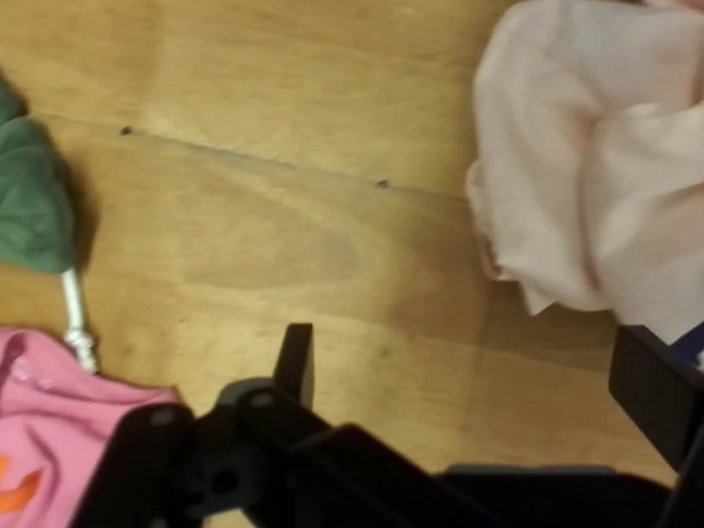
How much distance separates the camera from the surface at 91,427?
=> It's about 30.2 centimetres away.
Any idea how far the peach shirt near 632,141 is from the surface at 480,355?
=> ~13.5 centimetres
Need depth of the peach shirt near 632,141 from the camera.
=> Looks like 20.4 centimetres.
How far into the scene is the surface at 480,355, counting from the camera?
=> 29.5 centimetres, roughly.
Distance from camera to the surface at 412,330 minus distance to the surface at 507,154: what is it?
=> Depth difference is 5.4 centimetres.
What distance separates the surface at 533,497 from the camera?
=> It's 8.9 centimetres away.
Okay, the surface at 367,411 versus the surface at 638,246: which one's closer to the camera?
=> The surface at 638,246 is in front.
